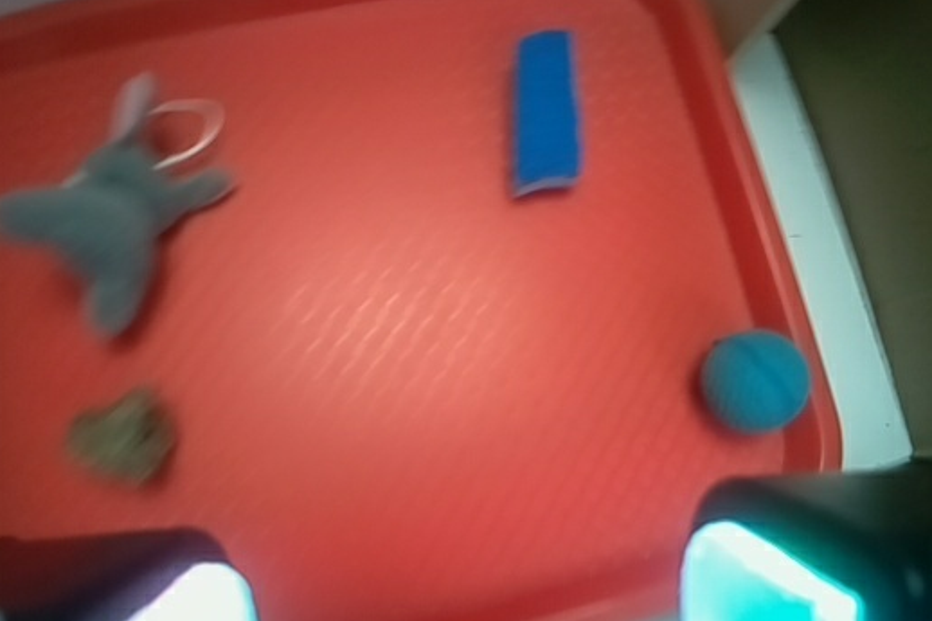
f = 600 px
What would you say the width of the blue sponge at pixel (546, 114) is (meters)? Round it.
That'd be about 0.03m.

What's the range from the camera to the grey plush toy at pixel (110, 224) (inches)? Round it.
8in, roughly.

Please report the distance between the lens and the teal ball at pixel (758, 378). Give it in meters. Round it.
About 0.23m.

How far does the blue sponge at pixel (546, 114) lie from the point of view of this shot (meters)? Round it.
0.25m.

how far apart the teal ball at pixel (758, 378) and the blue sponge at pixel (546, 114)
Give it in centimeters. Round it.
roughly 14cm

